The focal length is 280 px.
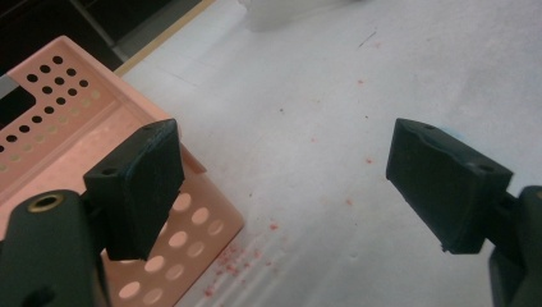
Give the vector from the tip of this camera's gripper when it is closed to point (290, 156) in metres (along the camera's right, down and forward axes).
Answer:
(0.008, 0.006, 0.082)

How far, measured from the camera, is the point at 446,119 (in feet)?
0.534

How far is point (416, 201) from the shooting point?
0.091m

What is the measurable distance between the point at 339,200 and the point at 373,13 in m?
0.191

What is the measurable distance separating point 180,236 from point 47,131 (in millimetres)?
269

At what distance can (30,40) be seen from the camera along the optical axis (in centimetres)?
127.1

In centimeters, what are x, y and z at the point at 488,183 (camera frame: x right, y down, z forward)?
(5.3, 0.7, 6.7)

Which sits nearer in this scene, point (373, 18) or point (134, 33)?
point (373, 18)

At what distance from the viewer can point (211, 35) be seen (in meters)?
0.354

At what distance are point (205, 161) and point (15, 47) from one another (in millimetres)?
1647

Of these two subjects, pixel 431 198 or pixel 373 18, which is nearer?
pixel 431 198

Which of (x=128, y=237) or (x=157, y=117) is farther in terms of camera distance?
(x=157, y=117)

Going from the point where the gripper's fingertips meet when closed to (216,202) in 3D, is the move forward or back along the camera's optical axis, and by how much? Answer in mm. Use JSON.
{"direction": "forward", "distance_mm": 35}

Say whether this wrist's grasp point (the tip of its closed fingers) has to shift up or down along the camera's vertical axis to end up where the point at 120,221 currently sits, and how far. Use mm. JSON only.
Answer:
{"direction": "down", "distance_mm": 22}

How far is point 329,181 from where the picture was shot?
0.549 feet

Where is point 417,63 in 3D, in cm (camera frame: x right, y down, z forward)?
(10.4, -6.5, 19.7)

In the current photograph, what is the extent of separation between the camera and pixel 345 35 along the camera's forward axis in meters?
0.249

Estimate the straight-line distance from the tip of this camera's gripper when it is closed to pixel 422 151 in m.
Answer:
0.048

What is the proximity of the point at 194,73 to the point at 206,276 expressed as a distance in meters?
0.224

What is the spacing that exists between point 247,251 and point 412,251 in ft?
0.281

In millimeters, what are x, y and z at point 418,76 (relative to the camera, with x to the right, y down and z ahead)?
(101, -54, 190)

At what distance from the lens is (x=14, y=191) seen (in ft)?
0.958

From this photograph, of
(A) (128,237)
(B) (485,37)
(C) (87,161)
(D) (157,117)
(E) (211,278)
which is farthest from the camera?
(C) (87,161)

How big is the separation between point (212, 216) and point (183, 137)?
122 mm

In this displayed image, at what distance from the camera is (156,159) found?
8.3cm

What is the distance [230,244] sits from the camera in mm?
165

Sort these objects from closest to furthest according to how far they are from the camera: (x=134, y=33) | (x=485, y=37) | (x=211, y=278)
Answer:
(x=211, y=278)
(x=485, y=37)
(x=134, y=33)
